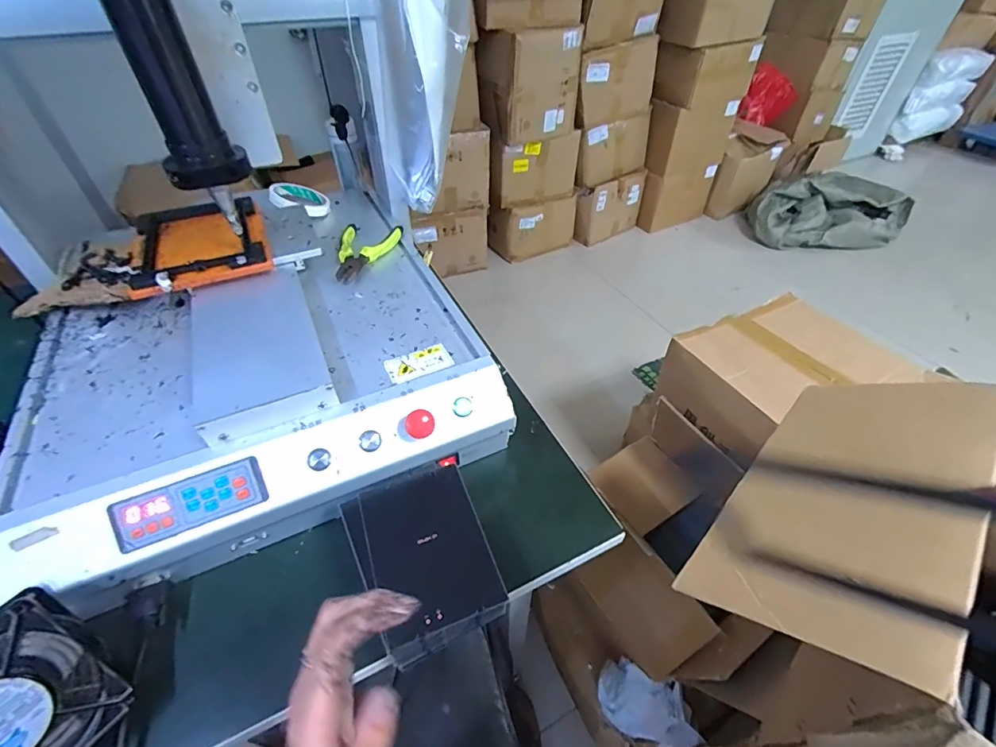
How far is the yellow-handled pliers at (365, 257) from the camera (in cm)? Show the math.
Opposite edges: (335, 277), (402, 227)
Physical size across the line of sight ~ 12.3 cm
Size in the image = sqrt((402 - 335)**2 + (277 - 227)**2) = 84 px
Focal length ~ 450 px
Depth = focal length * physical size / size in the image = 450 * 12.3 / 84 = 65.9 cm
